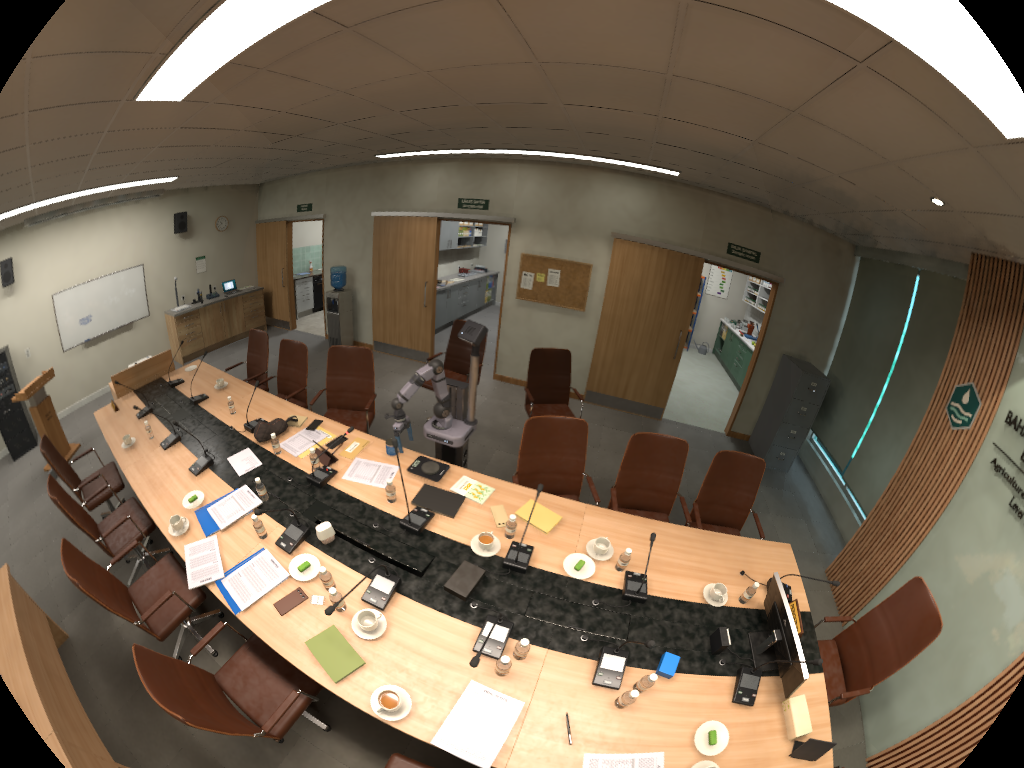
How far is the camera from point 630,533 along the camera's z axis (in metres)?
1.72

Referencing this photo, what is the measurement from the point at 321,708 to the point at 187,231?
6976 mm

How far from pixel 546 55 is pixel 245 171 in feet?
16.54

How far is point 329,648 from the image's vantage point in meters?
0.95

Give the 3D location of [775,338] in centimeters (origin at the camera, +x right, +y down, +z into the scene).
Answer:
(328.9, -56.8, 356.0)

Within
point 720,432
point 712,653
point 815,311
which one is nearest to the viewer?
point 712,653

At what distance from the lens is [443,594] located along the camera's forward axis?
1298 millimetres

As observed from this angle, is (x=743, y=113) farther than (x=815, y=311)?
No

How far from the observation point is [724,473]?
212.2 cm

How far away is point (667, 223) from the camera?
353.4 centimetres

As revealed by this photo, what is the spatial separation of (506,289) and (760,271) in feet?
10.48

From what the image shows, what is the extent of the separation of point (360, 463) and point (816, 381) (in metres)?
4.54

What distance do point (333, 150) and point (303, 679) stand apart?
15.654 feet

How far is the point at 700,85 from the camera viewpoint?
1048 millimetres

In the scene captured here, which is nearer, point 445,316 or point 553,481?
point 553,481

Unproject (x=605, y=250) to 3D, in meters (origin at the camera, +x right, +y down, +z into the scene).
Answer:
(1.105, -1.578, 3.896)

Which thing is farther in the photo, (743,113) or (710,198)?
(710,198)

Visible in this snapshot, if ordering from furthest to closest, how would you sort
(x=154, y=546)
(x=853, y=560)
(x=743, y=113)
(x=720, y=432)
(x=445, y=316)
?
1. (x=445, y=316)
2. (x=720, y=432)
3. (x=853, y=560)
4. (x=154, y=546)
5. (x=743, y=113)

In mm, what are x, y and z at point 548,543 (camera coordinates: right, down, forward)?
(180, 787, 1626)

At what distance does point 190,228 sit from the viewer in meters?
3.96

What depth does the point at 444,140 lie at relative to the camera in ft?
9.81

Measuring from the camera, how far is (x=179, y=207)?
3.59 m

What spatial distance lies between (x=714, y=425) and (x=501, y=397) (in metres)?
3.05
